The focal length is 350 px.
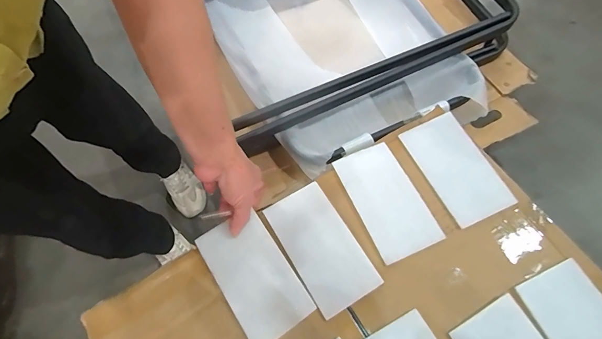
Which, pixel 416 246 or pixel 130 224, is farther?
pixel 130 224

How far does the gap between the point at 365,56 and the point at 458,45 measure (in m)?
0.26

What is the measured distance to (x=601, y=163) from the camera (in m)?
1.16

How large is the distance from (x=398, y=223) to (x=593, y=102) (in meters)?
1.55

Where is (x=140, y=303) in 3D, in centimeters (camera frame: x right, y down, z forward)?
(-18.2, 15.2, 39.0)

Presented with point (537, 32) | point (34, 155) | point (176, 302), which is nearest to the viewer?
point (176, 302)

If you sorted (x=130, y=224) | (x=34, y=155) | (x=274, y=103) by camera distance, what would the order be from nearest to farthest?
1. (x=34, y=155)
2. (x=130, y=224)
3. (x=274, y=103)

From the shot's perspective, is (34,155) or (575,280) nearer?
(575,280)

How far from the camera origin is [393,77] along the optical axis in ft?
3.21

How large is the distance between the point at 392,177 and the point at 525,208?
0.16 meters

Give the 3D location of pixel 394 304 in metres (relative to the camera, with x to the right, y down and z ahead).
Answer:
(0.104, 0.151, 0.393)

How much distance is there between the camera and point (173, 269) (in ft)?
1.35

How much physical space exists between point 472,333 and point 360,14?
41.51 inches

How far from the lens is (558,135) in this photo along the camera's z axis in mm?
1203

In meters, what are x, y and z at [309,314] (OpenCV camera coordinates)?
(0.009, 0.160, 0.387)

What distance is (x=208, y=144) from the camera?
1.120ft

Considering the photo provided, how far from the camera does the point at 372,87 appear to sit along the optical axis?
0.98 m

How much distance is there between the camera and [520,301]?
39.2 cm

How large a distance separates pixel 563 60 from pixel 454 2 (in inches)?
23.41

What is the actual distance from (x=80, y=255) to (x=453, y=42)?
1.24 meters

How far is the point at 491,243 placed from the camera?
419mm

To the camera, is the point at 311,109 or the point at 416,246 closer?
the point at 416,246

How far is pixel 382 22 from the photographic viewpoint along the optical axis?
1132 millimetres
